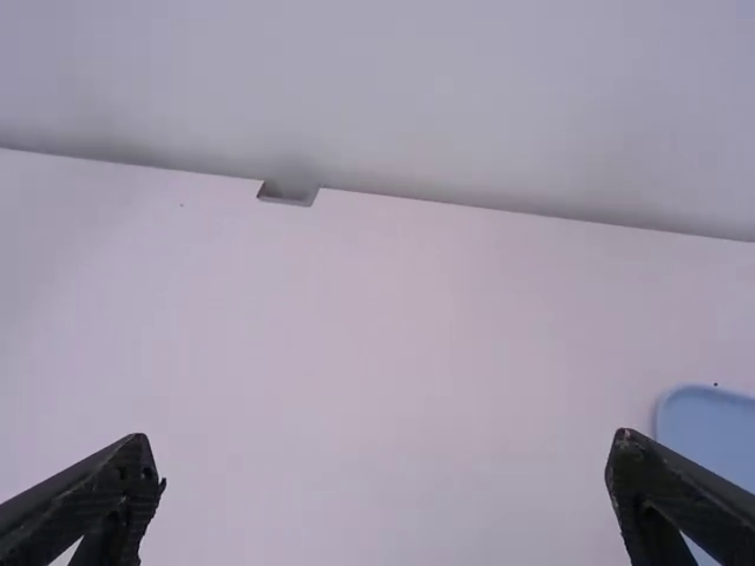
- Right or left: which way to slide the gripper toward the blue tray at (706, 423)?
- right
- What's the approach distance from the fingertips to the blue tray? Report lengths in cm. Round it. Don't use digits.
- nineteen centimetres
